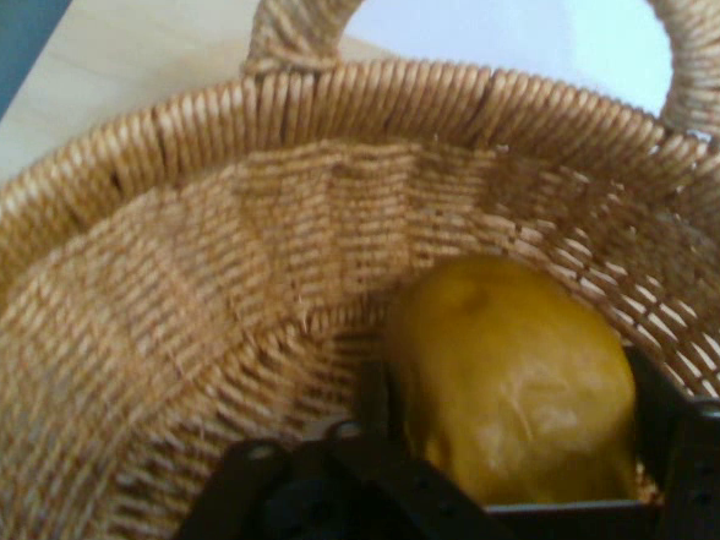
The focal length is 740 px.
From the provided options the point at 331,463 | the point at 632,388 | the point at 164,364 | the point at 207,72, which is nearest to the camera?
the point at 331,463

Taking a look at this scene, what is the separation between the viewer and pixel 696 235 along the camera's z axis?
19.7 centimetres

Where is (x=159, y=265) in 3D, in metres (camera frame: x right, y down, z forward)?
(-0.052, -0.001, 0.192)

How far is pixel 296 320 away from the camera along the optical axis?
21.8cm

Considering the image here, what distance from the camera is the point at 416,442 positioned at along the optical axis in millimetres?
151

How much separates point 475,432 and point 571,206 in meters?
0.090

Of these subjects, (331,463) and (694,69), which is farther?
(694,69)

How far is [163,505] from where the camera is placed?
0.202 meters

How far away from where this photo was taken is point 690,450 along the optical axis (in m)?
0.118

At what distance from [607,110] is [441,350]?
72mm

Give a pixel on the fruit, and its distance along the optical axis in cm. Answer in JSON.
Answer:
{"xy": [508, 375], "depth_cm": 14.8}

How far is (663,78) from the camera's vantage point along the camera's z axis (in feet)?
0.869

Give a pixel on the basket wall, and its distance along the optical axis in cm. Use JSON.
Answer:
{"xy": [214, 277], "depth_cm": 20.2}

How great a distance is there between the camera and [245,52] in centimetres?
24.2

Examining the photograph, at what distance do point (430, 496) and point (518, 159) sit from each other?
116 mm

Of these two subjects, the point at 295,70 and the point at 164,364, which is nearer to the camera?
the point at 295,70

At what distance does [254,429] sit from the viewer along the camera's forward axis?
0.691ft

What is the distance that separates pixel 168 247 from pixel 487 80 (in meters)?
0.090

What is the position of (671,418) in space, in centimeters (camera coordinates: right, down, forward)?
(5.9, 2.8, 14.2)
